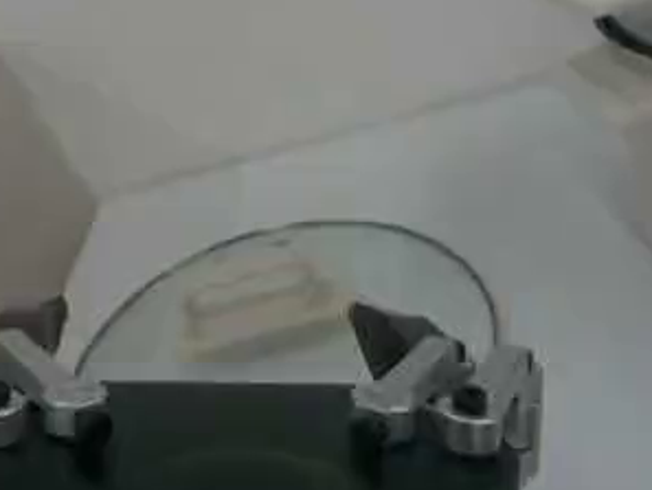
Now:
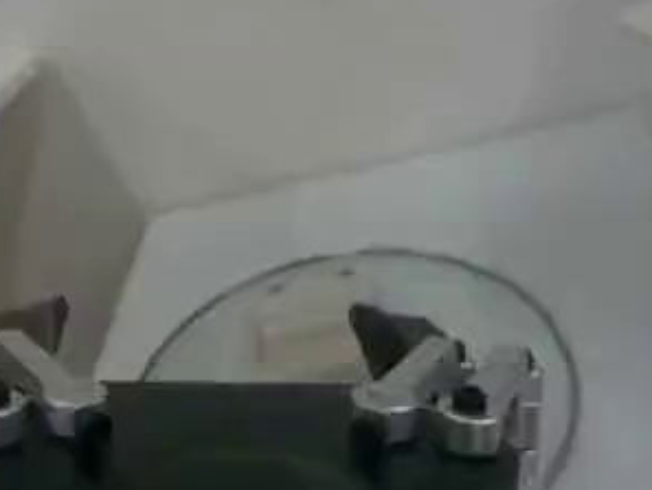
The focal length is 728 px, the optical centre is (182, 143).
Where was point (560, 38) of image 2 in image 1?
[495, 8]
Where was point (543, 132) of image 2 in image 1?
[482, 103]
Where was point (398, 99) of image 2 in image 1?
[340, 75]
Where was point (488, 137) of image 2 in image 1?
[429, 109]
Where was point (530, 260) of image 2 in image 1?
[463, 225]
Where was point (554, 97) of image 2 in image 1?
[492, 68]
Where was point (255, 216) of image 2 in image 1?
[202, 196]
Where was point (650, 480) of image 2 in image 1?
[564, 426]
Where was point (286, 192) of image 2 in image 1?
[233, 171]
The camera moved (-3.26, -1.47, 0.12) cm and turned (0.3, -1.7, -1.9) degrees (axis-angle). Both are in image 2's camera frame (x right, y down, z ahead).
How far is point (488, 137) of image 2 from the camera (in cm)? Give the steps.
Same point in image 1: (429, 109)
Lens distortion: small
Corrected for the turn = (429, 109) rotated by (-0.3, 1.7, 1.9) degrees = (454, 121)
Parallax in x = 454 - 488 = -34 px
Pixels from centre = 454 - 182 = 272 px
Depth = (focal length * move right - pixels from centre * move ahead) / parallax = (728 * (-3.26) - 272 * 0.12) / (-34) = (-2373.28 - 32.64) / (-34) = -2405.92 / (-34) = 70.8 cm
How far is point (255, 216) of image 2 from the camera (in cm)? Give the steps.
Same point in image 1: (202, 196)
Lens distortion: small
Corrected for the turn = (202, 196) rotated by (-0.3, 1.7, 1.9) degrees = (222, 201)
Parallax in x = 222 - 255 = -33 px
Pixels from centre = 222 - 182 = 40 px
Depth = (focal length * move right - pixels from centre * move ahead) / parallax = (728 * (-3.26) - 40 * 0.12) / (-33) = (-2373.28 - 4.8) / (-33) = -2378.08 / (-33) = 72.1 cm
